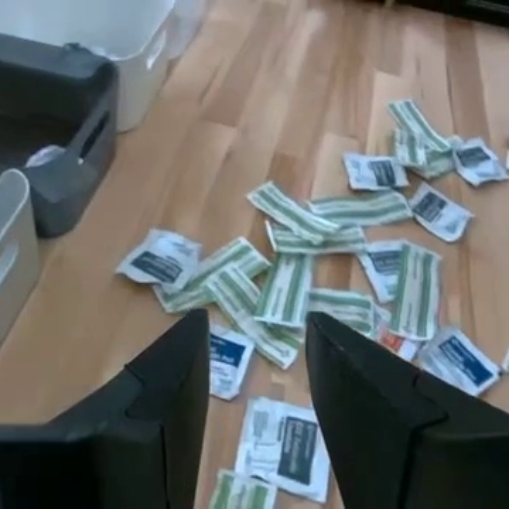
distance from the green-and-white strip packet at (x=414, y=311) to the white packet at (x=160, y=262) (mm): 196
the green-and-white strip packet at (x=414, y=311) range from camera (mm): 345
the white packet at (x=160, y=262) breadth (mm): 50
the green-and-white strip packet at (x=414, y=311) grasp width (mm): 33
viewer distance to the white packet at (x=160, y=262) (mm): 345
